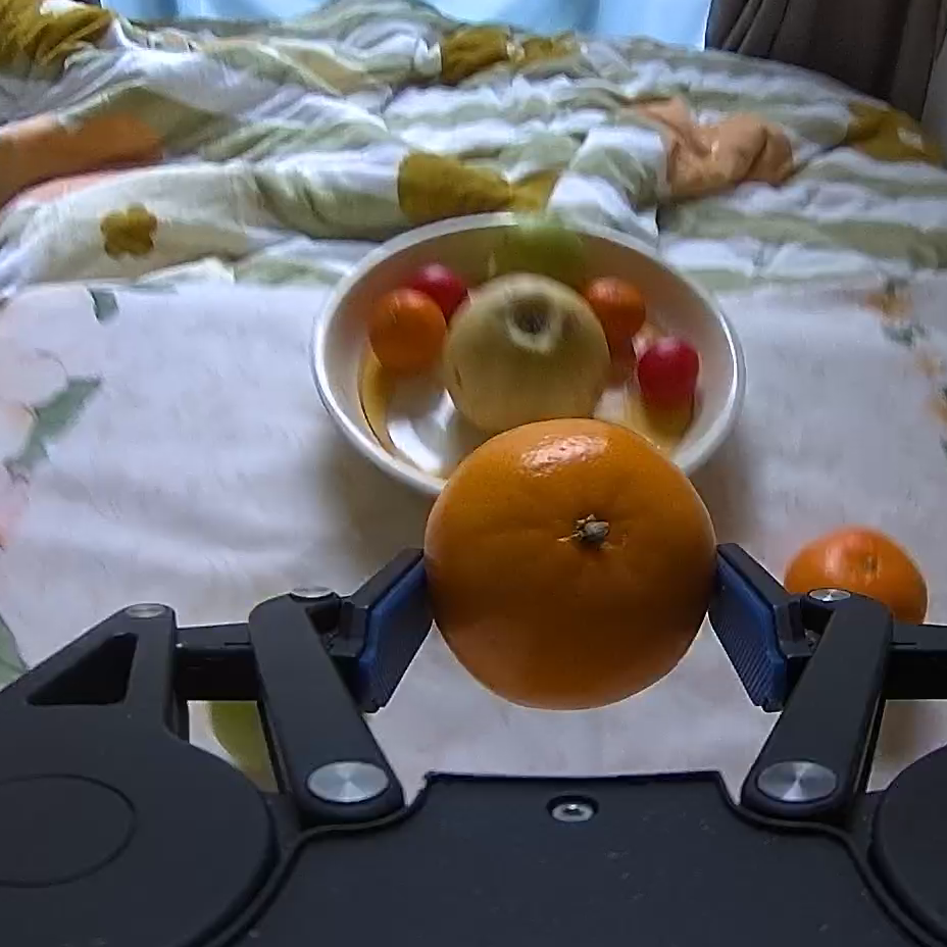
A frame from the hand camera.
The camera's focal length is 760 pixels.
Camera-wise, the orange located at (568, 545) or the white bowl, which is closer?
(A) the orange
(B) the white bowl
A
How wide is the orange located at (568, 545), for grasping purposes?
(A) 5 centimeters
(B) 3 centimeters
A
